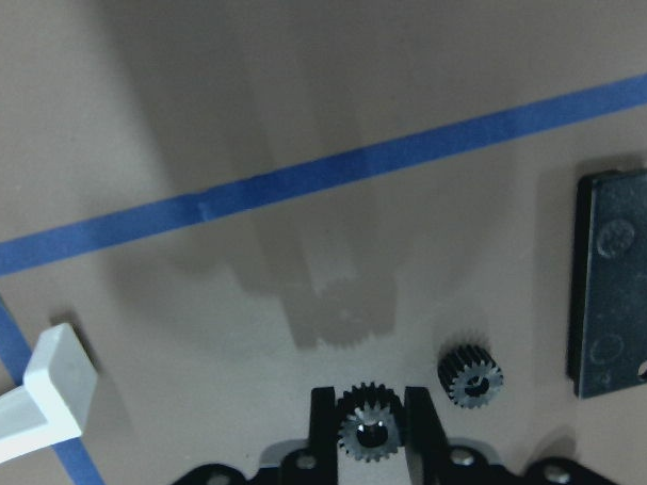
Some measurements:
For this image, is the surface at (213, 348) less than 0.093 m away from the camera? No
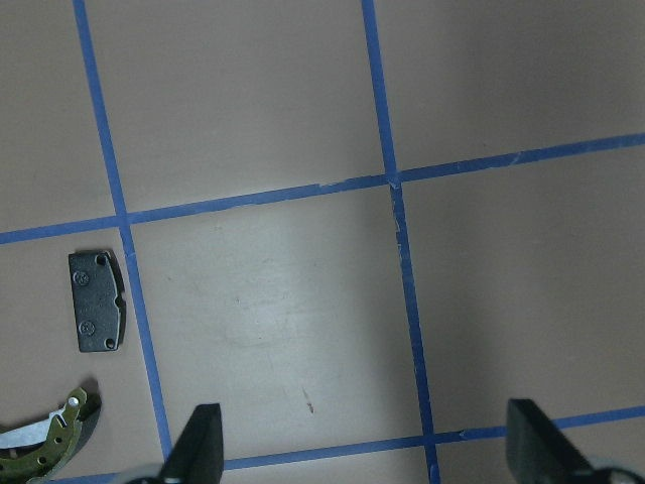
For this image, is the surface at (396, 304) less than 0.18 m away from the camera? No
